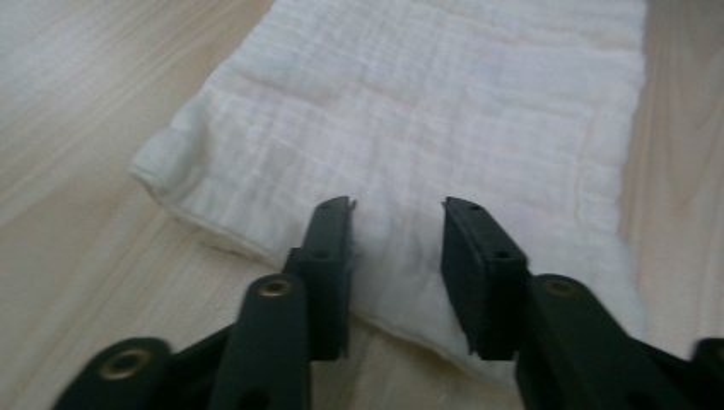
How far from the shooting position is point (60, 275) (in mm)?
107

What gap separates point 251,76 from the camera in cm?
12.3

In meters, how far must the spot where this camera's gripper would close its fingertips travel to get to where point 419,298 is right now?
0.028

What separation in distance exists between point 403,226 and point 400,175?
0.017 meters

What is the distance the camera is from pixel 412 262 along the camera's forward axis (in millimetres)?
94

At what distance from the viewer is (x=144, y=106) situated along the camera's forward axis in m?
0.136

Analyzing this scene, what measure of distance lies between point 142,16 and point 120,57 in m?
0.025

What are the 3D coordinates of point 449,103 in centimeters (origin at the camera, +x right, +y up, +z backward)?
(3.3, 3.8, -13.9)

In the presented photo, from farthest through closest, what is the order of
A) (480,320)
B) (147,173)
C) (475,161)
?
(475,161) > (147,173) > (480,320)

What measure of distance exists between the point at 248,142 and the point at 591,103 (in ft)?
0.433

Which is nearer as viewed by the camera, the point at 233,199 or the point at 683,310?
the point at 233,199

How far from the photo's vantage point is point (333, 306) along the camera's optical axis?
0.071m

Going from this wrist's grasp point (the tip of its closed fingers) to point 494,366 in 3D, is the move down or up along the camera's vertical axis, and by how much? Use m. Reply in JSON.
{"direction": "down", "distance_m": 0.030}

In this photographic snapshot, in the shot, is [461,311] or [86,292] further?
[86,292]

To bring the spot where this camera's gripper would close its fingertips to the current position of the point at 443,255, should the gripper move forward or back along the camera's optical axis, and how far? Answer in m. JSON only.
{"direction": "back", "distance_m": 0.020}

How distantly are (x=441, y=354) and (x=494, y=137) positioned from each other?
74 mm

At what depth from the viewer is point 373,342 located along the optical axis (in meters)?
0.105

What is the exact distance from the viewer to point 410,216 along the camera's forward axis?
0.328 feet

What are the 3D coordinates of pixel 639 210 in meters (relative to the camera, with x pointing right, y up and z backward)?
(0.101, -0.002, -0.134)

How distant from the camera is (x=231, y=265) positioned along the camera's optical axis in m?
0.110

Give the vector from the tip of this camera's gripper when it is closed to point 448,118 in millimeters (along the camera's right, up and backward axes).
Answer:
(20, 37, -13)

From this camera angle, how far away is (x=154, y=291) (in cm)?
10.8

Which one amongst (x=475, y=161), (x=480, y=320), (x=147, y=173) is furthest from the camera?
(x=475, y=161)

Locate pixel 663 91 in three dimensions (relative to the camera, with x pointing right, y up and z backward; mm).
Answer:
(133, 50, -162)

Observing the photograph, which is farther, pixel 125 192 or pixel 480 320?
pixel 125 192

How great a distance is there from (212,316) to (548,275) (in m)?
0.088

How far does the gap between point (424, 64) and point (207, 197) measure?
0.101m
